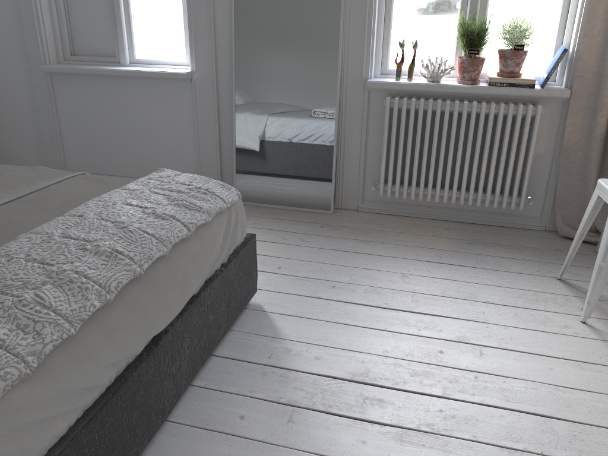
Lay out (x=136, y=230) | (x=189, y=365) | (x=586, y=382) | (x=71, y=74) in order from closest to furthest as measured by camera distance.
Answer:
1. (x=136, y=230)
2. (x=189, y=365)
3. (x=586, y=382)
4. (x=71, y=74)

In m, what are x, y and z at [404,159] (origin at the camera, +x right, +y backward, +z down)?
(0.61, -3.22, -0.41)

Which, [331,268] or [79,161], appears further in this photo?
[79,161]

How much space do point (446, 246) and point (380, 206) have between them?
600 millimetres

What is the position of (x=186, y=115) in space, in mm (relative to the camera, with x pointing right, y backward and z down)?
(-779, -3498, -735)

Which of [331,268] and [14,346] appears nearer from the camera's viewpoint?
[14,346]

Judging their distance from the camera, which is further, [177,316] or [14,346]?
[177,316]

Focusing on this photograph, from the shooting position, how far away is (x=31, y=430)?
104 centimetres

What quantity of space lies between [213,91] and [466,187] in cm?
169

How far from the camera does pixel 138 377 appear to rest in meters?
1.40

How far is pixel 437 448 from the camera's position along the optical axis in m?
1.55

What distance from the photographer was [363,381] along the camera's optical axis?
6.00 feet

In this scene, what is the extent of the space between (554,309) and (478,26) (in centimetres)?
150

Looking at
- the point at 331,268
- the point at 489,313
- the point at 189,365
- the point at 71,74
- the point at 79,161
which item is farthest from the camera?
the point at 79,161

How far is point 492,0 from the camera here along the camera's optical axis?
2896 mm

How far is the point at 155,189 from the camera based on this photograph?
6.16 feet

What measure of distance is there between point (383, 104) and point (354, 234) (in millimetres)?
804

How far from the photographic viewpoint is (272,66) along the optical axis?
3.16 m

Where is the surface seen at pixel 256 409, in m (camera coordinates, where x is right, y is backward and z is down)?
(-0.15, -1.70, 0.59)

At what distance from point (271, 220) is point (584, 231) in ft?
5.54

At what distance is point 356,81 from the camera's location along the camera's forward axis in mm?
3103

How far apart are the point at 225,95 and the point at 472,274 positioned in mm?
1882

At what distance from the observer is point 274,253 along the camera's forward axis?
9.10 feet
